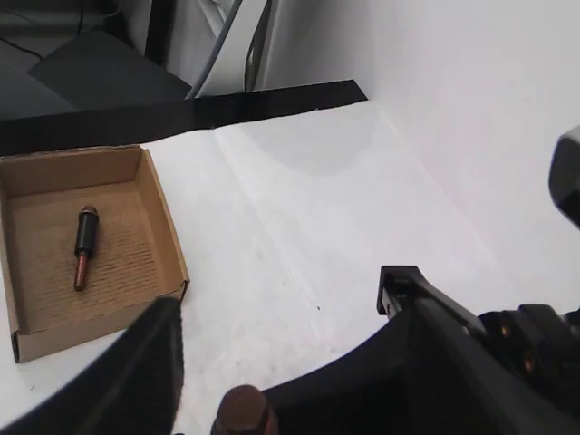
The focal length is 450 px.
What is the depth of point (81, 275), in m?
0.363
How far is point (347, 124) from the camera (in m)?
0.596
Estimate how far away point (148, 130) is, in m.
0.496
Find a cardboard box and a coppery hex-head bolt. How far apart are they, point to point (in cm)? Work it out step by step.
Cardboard box: at (138, 265), depth ~ 39.1 cm
Coppery hex-head bolt: at (87, 217), depth ~ 38.8 cm
Offset in the image plane ~ 6.0 cm
Depth offset = 39.1 - 38.8 = 0.3 cm
Straight-line distance = sqrt(offset in the image plane**2 + depth offset**2) = sqrt(6.0**2 + 0.3**2) = 6.0 cm
